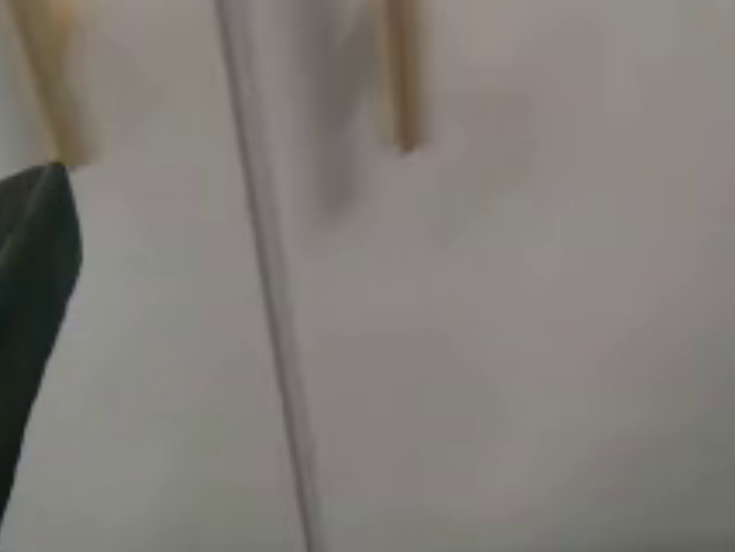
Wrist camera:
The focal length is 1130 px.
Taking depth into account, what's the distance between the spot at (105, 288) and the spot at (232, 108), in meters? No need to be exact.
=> 0.08 m
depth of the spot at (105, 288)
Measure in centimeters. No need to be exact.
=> 34 cm
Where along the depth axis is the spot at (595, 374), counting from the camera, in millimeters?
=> 390 mm
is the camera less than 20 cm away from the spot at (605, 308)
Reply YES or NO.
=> NO
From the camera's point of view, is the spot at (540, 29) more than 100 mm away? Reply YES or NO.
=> YES
